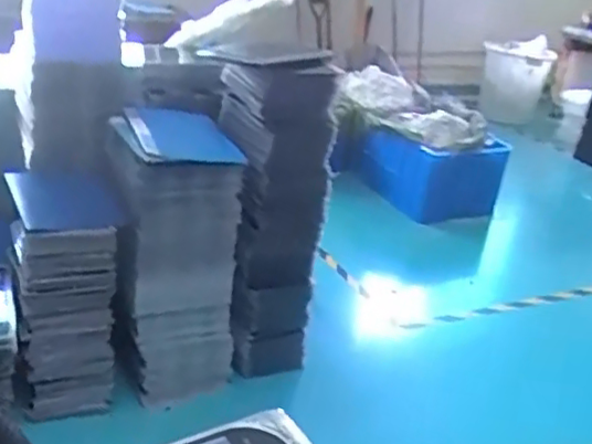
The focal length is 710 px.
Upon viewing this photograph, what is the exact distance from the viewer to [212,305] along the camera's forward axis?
1.768 meters

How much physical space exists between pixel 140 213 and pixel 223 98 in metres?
0.416

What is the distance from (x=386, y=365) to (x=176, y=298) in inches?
42.62

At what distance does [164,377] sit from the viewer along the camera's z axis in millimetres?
1844

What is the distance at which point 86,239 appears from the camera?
1593mm

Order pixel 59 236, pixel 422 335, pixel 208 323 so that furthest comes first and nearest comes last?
1. pixel 422 335
2. pixel 208 323
3. pixel 59 236

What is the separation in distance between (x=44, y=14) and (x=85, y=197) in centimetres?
54.6

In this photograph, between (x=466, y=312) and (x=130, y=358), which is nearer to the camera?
(x=130, y=358)

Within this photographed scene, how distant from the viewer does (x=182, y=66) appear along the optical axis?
7.001ft

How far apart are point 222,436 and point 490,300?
6.417ft

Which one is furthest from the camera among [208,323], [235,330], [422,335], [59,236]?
[422,335]

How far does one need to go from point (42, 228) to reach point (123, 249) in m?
0.184

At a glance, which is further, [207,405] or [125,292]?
[207,405]

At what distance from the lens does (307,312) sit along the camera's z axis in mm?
2015

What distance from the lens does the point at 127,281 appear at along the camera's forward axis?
1691mm

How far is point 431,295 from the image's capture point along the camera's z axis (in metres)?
2.680

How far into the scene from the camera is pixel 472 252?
2.739m

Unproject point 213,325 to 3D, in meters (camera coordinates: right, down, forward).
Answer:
(-0.207, 0.260, 1.796)

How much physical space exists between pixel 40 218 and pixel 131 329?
1.183 feet

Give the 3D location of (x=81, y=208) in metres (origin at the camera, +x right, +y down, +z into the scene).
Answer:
(-0.492, -0.032, 1.625)

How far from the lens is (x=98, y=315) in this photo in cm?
176.5

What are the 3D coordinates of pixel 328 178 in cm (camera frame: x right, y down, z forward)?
(8.6, -11.5, 188.3)

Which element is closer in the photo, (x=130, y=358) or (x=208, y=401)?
(x=130, y=358)
